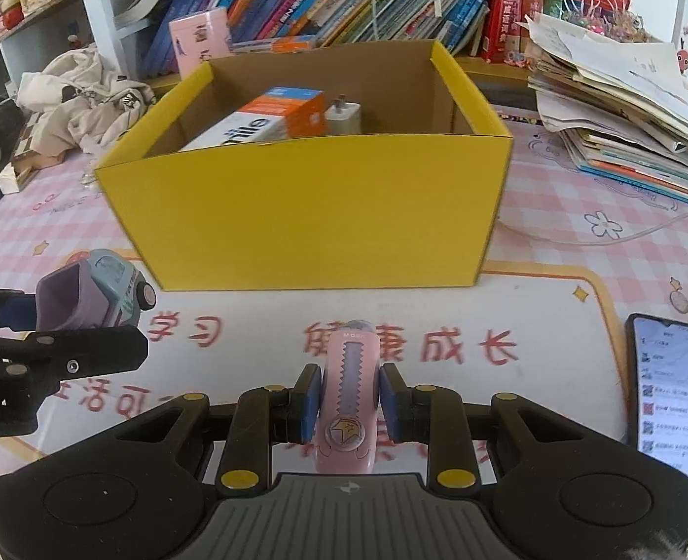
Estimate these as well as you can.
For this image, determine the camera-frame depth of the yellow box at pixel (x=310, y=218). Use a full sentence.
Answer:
From the lens, the yellow box at pixel (x=310, y=218) is about 21.0cm away.
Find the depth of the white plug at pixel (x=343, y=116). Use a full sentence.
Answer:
The white plug at pixel (x=343, y=116) has a depth from the camera of 32.9cm.
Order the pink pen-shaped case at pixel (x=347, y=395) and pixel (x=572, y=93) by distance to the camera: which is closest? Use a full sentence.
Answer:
Between the pink pen-shaped case at pixel (x=347, y=395) and pixel (x=572, y=93), the one closer to the camera is the pink pen-shaped case at pixel (x=347, y=395).
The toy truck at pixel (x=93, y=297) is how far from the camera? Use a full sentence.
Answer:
From the lens, the toy truck at pixel (x=93, y=297) is about 12.4cm away.
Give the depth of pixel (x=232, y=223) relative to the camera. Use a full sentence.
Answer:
The range from the camera to pixel (x=232, y=223) is 21.4cm.
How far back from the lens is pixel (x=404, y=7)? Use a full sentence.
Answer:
The depth of pixel (x=404, y=7) is 45.6cm.
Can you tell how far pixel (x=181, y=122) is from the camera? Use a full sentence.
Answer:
The distance between the lens and pixel (x=181, y=122) is 28.0cm.
